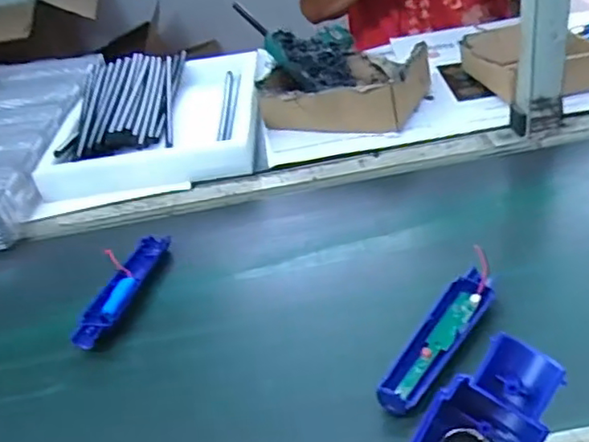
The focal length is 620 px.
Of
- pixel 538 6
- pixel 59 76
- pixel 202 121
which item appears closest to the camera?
pixel 538 6

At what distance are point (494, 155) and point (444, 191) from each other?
3.20 inches

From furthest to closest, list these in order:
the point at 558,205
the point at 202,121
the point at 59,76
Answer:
the point at 59,76 > the point at 202,121 > the point at 558,205

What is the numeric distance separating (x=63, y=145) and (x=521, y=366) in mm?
772

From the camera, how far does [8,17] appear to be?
188.1 centimetres

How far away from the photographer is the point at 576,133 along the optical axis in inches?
31.14

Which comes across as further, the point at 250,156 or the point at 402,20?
the point at 402,20

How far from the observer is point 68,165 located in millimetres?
845

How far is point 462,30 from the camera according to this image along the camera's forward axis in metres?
1.091

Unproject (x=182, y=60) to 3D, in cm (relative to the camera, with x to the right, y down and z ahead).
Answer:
(-19.9, -28.4, 110.3)

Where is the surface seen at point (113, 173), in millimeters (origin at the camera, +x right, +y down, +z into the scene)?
(-247, -65, 850)

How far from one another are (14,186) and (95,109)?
197 millimetres

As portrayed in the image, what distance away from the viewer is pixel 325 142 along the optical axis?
862 mm

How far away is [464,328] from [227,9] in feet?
7.218

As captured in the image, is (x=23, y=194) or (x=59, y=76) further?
(x=59, y=76)

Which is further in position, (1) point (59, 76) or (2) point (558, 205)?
(1) point (59, 76)

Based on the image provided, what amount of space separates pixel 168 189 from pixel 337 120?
25.1 centimetres

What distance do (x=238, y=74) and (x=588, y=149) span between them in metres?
0.553

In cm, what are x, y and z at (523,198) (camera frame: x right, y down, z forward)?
(28.8, -2.8, 78.5)

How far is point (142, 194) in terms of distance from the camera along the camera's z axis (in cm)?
82.6

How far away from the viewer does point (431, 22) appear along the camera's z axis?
47.43 inches

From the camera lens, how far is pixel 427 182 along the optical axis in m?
0.787

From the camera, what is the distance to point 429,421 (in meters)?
0.230
